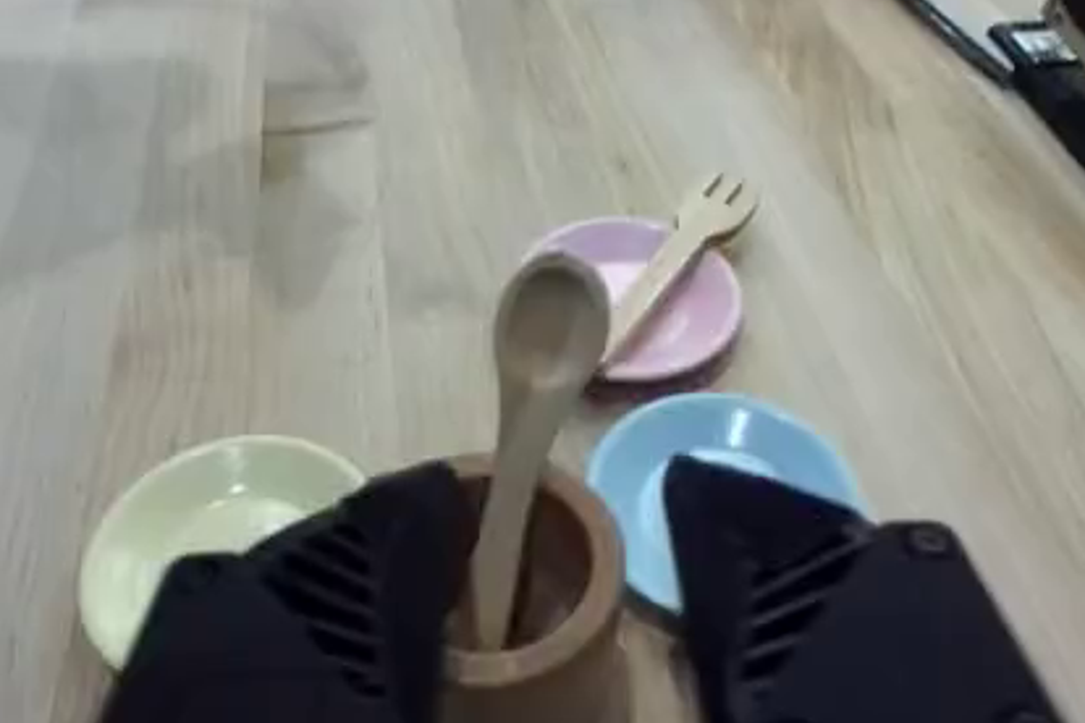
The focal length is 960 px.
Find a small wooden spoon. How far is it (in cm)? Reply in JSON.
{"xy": [551, 315], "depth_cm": 21.6}
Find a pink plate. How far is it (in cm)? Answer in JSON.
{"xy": [609, 242], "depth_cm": 34.8}
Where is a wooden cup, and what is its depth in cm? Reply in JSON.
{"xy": [528, 692], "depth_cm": 19.1}
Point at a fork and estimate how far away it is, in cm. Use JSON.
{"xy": [719, 205], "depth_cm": 34.8}
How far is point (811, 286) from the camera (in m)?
0.35
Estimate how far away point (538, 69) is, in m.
0.44
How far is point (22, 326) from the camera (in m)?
0.33
